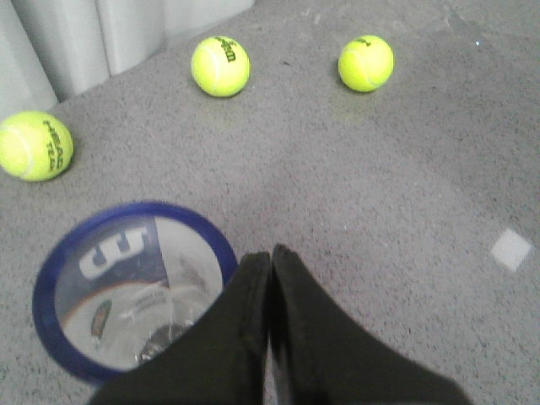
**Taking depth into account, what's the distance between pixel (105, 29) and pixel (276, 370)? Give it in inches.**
My estimate is 17.5 in.

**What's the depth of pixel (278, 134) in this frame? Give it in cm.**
Depth: 48.2 cm.

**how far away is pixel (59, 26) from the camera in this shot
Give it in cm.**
40.7 cm from the camera.

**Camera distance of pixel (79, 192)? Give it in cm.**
That's 41.3 cm.

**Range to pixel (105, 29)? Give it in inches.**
I'd say 17.6 in.

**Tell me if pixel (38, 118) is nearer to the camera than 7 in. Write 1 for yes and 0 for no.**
0

